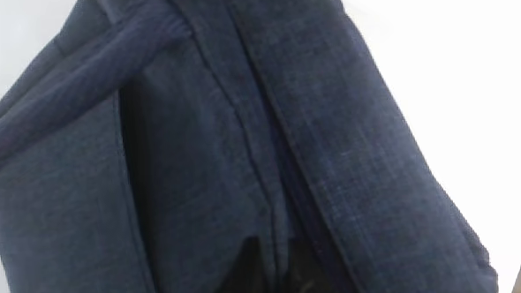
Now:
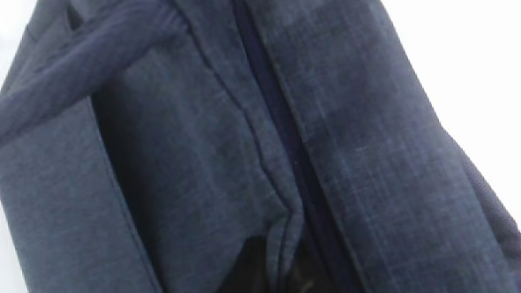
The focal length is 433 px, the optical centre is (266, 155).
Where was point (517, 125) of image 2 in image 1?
[496, 181]
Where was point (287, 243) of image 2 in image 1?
moved
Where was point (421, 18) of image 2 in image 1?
[408, 75]
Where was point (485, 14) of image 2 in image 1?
[467, 75]
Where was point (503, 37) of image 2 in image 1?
[484, 97]
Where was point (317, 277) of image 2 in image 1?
on the gripper
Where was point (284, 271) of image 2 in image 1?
on the gripper
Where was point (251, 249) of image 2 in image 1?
on the gripper
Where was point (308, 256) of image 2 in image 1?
on the gripper
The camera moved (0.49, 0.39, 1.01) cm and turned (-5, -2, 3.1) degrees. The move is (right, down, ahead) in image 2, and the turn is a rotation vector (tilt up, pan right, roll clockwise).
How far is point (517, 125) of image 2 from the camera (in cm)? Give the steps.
Same point in image 1: (496, 181)
Lens distortion: small
With the camera's turn undone = (496, 181) rotated by (5, 2, -3.1) degrees = (516, 130)
Disparity in y = 130 - 125 = 5 px, too small to triangulate
Depth by eye ≈ 37.8 cm
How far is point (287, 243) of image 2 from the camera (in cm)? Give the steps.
Same point in image 1: it moved, so can't triangulate
Depth by eye ≈ 10.7 cm
